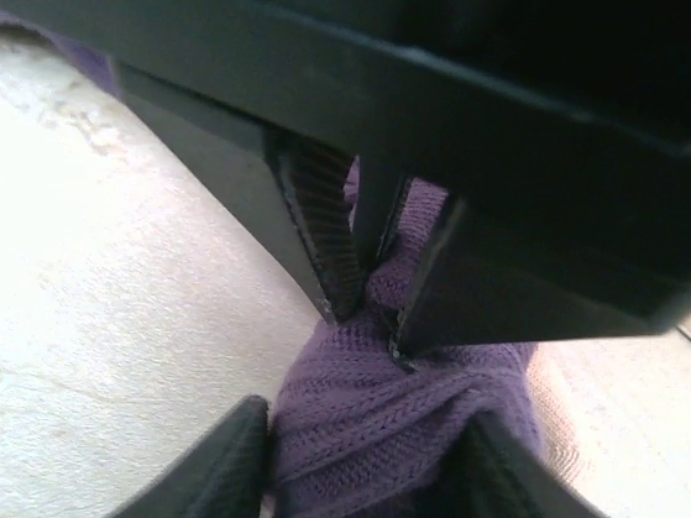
Operator: As seen in the photo, which lies farther from the camera: point (x=352, y=268) or point (x=172, y=350)?
Robot: The farther one is point (x=172, y=350).
Operator: Is point (x=460, y=336) more in the foreground than point (x=302, y=333)? Write 1 for yes and 0 for no.
Robot: 1
Operator: Depth to point (x=158, y=351), please. [mm]
Robot: The depth is 122 mm.
Operator: I need the actual distance from point (x=352, y=268) to point (x=460, y=336), not the on-screen one. [mm]
Robot: Just about 23 mm.
Operator: How far away from the viewer does point (x=331, y=469) sit? [mm]
Robot: It's 76 mm away.
Operator: dist point (x=104, y=441) to point (x=172, y=350)? [mm]
Robot: 25 mm or so.
Operator: what depth is point (x=104, y=441) at
[mm]
Robot: 108 mm or so.
